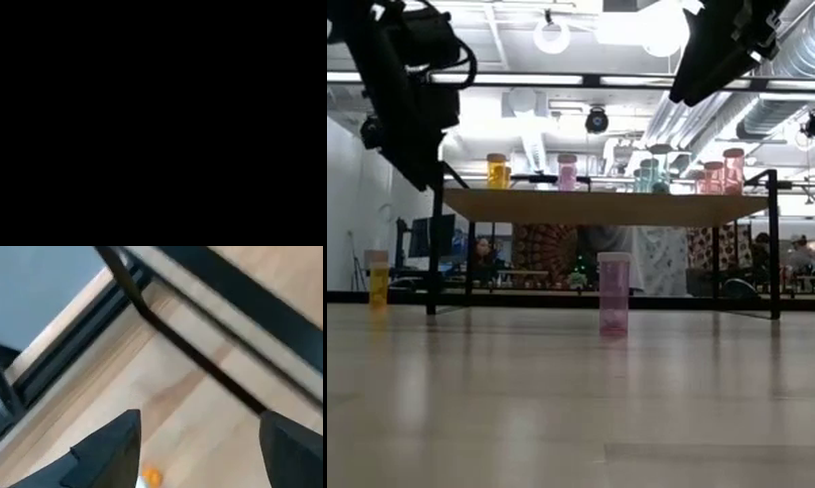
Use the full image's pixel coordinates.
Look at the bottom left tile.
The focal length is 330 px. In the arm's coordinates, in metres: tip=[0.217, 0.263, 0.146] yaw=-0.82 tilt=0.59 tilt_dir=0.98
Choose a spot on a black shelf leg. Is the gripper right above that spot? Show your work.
Black shelf leg: at (185, 352)
Going straight down, the gripper lands at: (221, 436)
Gap right in the image ≈ -0.028 m
Gap up in the image ≈ 0.071 m
Image right, in the arm's axes = (cos(yaw), sin(yaw)) = (cos(-0.82), sin(-0.82)) = (0.682, -0.731)
Image up, in the arm's axes = (-sin(yaw), cos(yaw)) = (0.731, 0.682)
Move = gap right · image right + gap up · image up = -0.028 · (0.682, -0.731) + 0.071 · (0.731, 0.682) = (0.033, 0.069) m
Goal = tip + move = (0.217, 0.263) + (0.033, 0.069) = (0.250, 0.332) m
Length of the move = √(0.033² + 0.069²) = 0.076 m
Lined up (within 0.02 m)? 0.076 ≥ 0.02, so no
